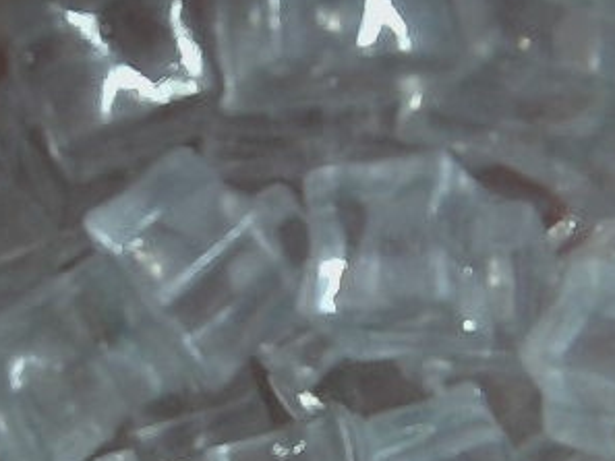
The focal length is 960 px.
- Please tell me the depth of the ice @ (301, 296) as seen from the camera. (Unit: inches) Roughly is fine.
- approx. 5 inches
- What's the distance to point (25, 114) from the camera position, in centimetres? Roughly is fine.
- approx. 12 centimetres
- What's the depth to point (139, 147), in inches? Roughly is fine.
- approx. 5 inches
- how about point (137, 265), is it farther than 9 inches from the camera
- no
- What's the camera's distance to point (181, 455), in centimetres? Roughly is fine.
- approx. 14 centimetres
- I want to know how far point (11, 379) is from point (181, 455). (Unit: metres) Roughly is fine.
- approx. 0.03 metres
